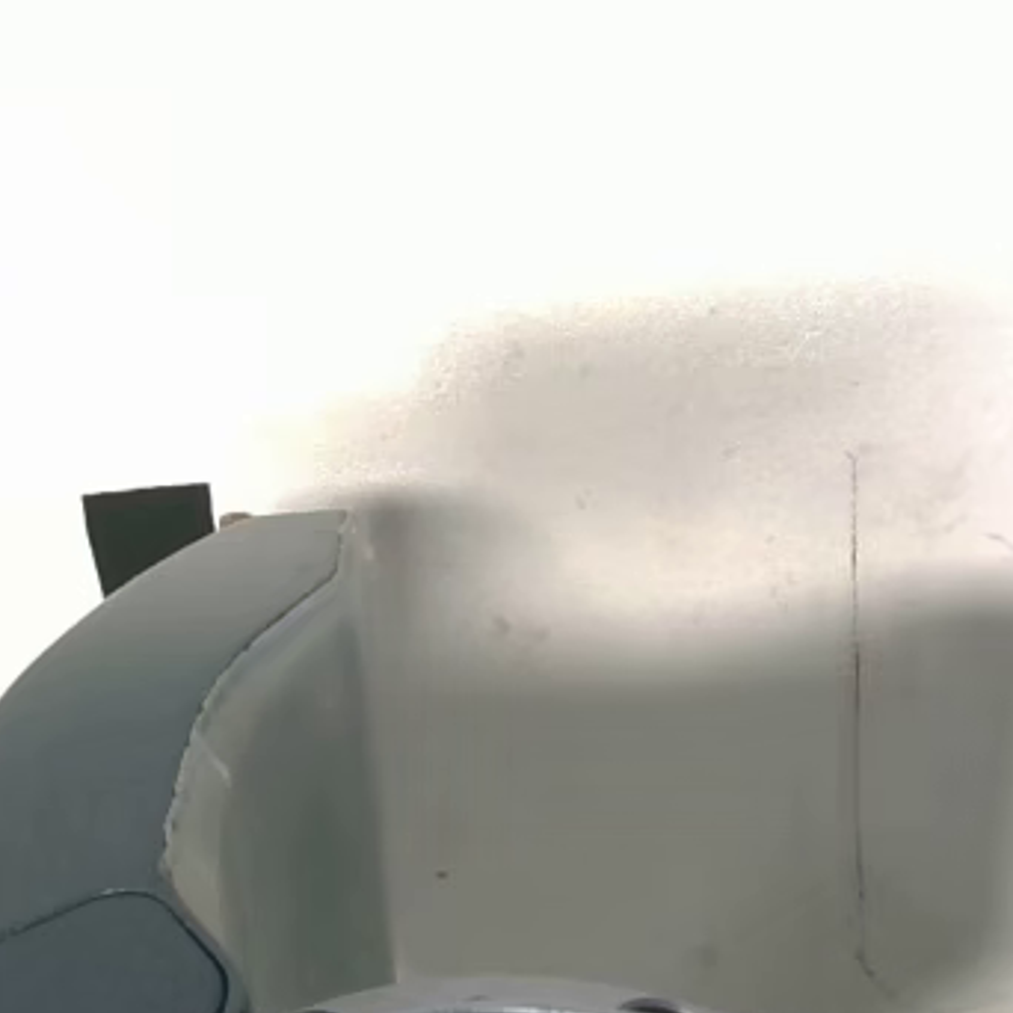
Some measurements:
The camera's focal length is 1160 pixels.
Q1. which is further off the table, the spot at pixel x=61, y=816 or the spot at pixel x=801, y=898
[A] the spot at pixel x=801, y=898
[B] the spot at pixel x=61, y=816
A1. B

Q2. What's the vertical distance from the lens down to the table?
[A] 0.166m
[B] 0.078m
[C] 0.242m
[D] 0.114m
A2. A

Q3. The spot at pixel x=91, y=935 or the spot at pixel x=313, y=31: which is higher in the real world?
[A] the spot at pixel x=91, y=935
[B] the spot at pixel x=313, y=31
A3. A

